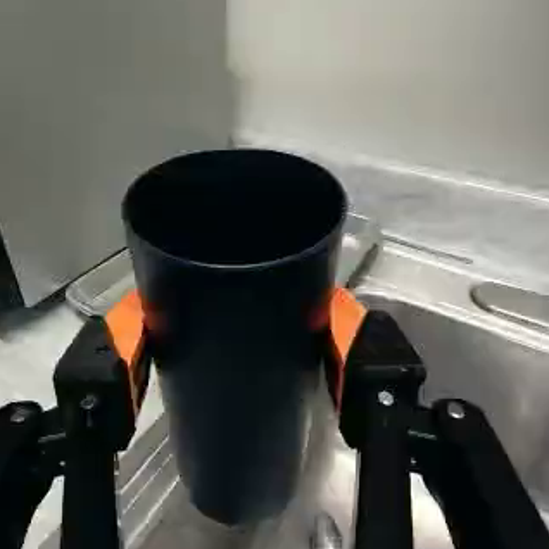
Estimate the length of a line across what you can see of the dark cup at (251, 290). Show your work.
True size: about 15.6 cm
Edges: (222, 151), (293, 489)
Apparent size = sqrt((293 - 222)^2 + (489 - 151)^2) = 345 px
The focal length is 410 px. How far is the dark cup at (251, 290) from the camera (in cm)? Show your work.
Distance from the camera = focal length * true size / apparent size = 410 * 15.6 / 345 = 18.5 cm
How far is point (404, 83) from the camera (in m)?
0.488
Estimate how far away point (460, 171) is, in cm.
49.4
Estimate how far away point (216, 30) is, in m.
0.503
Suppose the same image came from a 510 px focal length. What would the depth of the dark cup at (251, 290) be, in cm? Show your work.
Distance from the camera = focal length * true size / apparent size = 510 * 15.6 / 345 = 23.1 cm
